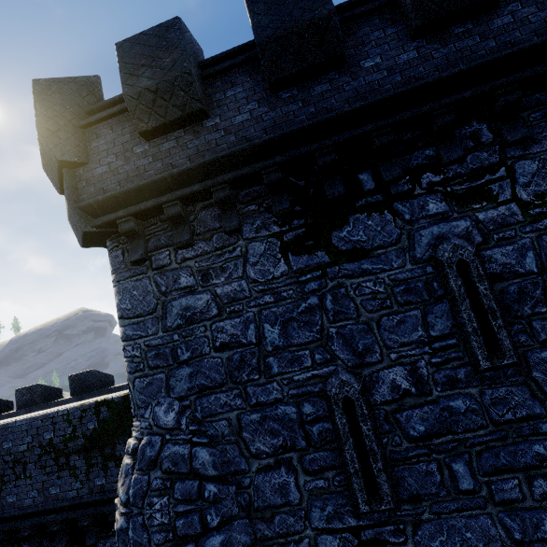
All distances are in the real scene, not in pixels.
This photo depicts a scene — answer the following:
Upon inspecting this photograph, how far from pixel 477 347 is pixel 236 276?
4107 millimetres

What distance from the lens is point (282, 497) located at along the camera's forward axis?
4918mm

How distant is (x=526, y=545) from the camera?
13.7ft

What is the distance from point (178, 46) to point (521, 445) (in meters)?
8.53

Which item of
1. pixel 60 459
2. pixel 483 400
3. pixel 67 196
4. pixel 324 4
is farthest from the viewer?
pixel 60 459

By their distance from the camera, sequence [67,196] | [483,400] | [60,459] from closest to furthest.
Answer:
[483,400] < [67,196] < [60,459]

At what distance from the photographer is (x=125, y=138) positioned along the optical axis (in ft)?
19.5

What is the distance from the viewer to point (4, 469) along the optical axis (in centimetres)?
904

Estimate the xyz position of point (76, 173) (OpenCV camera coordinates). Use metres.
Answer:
(-3.97, -2.02, 6.09)

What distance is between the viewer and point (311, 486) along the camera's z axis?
191 inches

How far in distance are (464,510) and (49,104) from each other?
1009 cm

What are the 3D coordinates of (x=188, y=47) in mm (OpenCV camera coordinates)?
(-1531, -4065, 5395)

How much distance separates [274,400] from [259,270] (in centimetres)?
231

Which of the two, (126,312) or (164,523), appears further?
(126,312)

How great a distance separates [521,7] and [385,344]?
583 cm

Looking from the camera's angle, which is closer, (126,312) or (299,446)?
(299,446)

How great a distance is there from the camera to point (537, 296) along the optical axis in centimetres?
455

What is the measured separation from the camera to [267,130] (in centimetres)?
534

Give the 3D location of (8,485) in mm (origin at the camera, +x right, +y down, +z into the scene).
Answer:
(-7801, 6270, 8937)

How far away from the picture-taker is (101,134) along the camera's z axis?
6086 mm

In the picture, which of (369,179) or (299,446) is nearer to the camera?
(299,446)

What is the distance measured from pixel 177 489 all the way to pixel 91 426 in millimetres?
5309

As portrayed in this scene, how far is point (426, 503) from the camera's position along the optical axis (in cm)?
449
